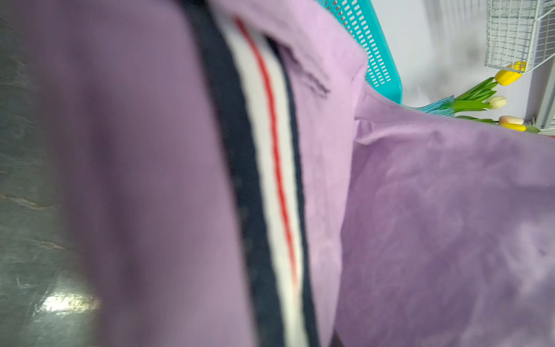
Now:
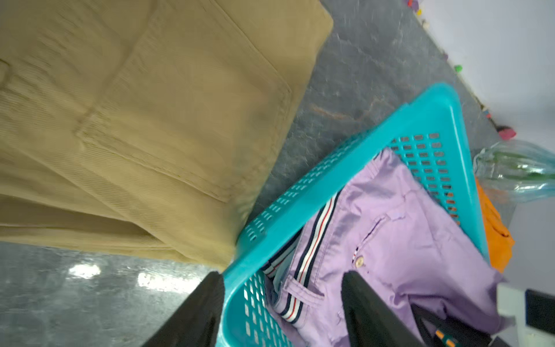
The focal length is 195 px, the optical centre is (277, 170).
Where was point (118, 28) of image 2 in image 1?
out of view
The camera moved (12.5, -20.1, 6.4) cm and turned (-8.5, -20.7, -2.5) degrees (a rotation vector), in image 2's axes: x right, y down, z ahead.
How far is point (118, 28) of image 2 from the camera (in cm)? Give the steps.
In image 1: out of view, so can't triangulate
Depth by eye ~ 12.4 cm
